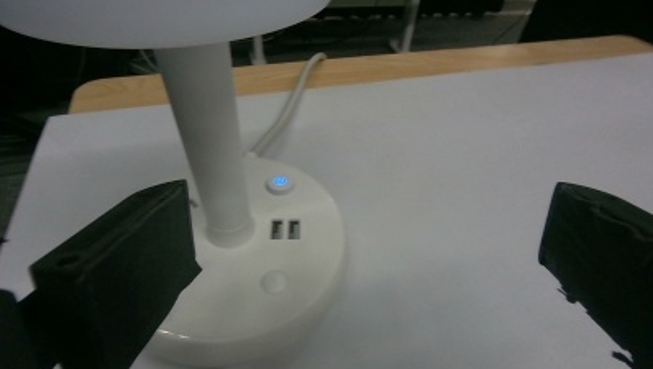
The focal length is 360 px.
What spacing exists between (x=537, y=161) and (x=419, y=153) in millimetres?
98

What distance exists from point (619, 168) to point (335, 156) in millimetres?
235

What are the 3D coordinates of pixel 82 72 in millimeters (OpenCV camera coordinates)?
(-996, -457, 1459)

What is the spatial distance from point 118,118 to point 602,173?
0.396 m

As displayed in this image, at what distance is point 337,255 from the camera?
0.178 metres

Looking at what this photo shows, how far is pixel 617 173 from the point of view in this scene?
0.282 metres

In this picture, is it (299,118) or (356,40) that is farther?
(356,40)

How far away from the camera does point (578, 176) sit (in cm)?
27.6

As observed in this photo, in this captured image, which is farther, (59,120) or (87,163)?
(59,120)

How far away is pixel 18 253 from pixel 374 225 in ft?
0.673

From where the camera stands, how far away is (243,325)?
150mm

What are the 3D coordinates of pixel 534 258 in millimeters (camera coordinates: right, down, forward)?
(129, 46, 218)

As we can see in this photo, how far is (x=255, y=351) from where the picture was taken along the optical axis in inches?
6.10

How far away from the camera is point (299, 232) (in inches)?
7.27

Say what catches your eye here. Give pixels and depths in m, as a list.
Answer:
- small round blue-lit button (279, 182): 0.207 m

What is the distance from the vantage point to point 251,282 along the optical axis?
0.163 metres

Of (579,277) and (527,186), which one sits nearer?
(579,277)

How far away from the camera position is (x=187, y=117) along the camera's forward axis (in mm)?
125
